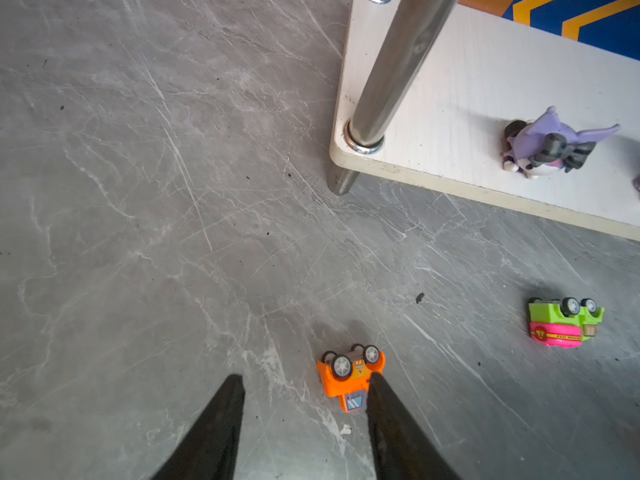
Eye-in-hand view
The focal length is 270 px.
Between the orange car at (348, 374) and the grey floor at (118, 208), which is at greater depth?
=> The grey floor.
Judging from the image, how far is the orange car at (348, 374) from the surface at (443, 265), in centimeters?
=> About 13.3 cm.
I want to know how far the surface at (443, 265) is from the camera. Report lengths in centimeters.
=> About 25.0 cm.
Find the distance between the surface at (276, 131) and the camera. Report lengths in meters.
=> About 0.259 m.
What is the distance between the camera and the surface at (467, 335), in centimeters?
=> About 23.4 cm.
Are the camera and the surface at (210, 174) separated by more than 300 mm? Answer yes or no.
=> No.
